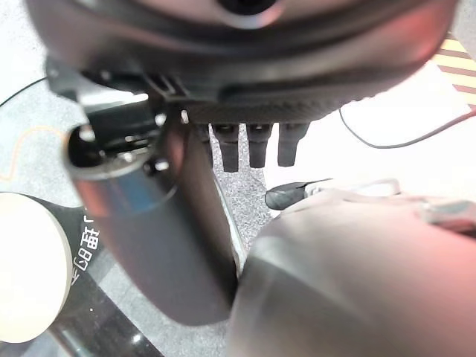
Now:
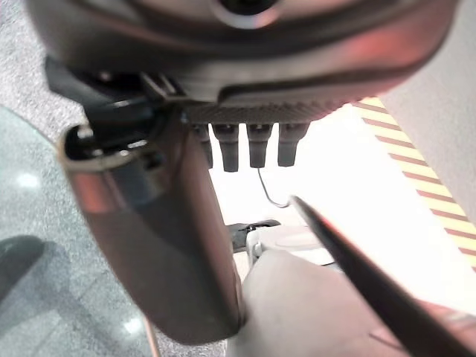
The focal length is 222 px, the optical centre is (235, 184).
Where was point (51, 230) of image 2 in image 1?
hidden
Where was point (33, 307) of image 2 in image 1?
hidden
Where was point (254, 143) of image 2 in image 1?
on the gripper
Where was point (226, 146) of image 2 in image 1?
on the gripper
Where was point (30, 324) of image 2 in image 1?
hidden
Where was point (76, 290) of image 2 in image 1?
hidden
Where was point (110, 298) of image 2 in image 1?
hidden
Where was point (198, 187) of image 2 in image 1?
on the gripper
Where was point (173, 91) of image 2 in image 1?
on the gripper
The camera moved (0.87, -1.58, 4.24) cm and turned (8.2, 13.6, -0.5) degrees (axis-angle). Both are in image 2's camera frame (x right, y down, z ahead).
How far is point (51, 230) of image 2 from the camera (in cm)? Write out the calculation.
Same point in image 1: hidden, so can't triangulate
Estimated depth ≈ 54.3 cm
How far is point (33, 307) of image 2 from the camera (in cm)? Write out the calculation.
Same point in image 1: hidden, so can't triangulate
Estimated depth ≈ 50.4 cm
